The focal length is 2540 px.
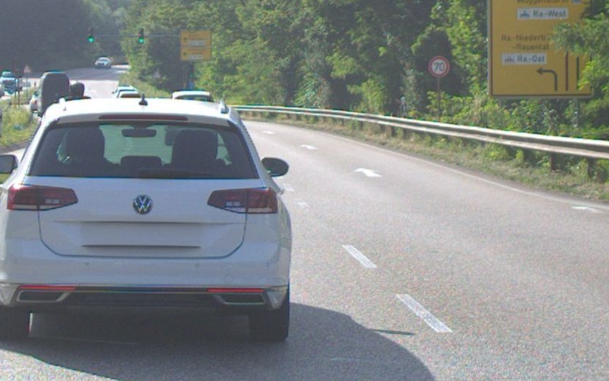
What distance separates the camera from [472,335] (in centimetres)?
1581

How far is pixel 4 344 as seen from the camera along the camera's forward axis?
14.6 meters

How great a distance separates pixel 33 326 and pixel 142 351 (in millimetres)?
761

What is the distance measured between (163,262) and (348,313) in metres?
3.72

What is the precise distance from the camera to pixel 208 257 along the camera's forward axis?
45.0 ft

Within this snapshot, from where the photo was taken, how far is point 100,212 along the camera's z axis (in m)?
13.6

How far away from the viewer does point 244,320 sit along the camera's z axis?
46.1 ft

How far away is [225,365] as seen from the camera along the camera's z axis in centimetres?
1391

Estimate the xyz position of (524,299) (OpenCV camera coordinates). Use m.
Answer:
(1.58, 0.78, 18.54)

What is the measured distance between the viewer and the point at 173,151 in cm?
1366

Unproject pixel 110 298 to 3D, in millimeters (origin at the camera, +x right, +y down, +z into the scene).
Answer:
(-1039, 570, 13566)

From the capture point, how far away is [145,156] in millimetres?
13703

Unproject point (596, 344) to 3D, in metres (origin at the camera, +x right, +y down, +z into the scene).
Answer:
(1.76, 0.92, 15.47)

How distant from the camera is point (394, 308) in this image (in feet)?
57.7
